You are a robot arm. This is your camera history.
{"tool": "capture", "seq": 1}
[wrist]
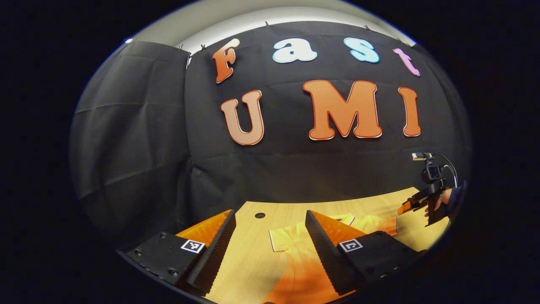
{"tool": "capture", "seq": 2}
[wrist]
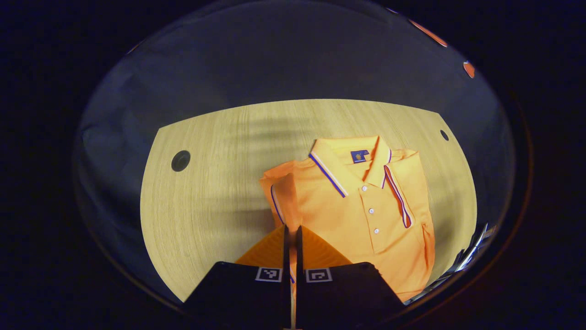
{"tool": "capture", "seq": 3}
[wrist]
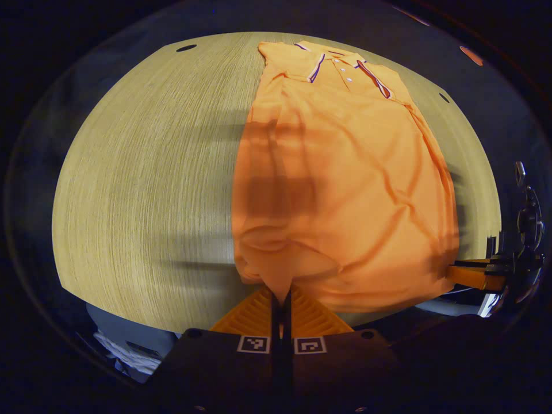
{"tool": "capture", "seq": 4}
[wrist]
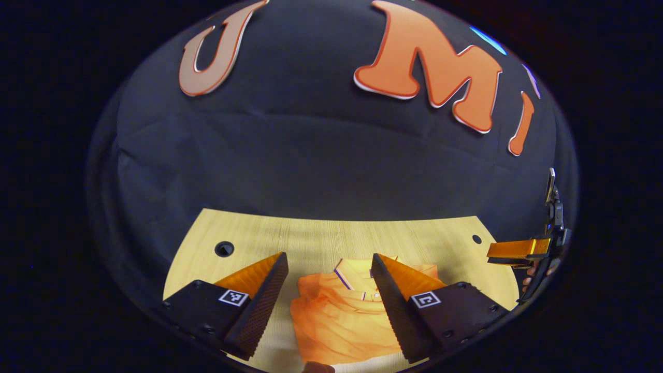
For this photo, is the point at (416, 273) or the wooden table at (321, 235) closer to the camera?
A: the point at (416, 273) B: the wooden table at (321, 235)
A: the point at (416, 273)
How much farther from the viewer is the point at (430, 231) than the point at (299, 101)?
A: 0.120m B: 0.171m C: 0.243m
C: 0.243m
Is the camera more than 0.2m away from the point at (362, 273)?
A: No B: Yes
B: Yes
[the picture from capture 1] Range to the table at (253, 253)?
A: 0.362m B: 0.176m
A: 0.362m
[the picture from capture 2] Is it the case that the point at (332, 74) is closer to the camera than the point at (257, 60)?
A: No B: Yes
A: No
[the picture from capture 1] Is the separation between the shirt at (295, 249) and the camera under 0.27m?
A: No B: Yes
A: No
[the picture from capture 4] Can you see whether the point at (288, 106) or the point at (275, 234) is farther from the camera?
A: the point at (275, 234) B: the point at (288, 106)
A: the point at (275, 234)
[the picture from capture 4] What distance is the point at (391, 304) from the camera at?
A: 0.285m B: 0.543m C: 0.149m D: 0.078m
D: 0.078m
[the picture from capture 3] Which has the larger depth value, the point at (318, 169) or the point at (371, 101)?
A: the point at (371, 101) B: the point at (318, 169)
A: the point at (371, 101)
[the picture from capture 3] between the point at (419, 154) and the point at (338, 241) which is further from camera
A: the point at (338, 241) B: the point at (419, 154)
B: the point at (419, 154)
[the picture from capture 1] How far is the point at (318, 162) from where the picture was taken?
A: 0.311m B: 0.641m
B: 0.641m
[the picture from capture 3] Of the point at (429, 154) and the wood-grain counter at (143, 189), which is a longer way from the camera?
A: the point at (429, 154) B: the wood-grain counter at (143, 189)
A: the point at (429, 154)
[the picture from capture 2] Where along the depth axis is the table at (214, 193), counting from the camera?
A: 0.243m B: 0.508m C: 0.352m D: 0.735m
A: 0.243m
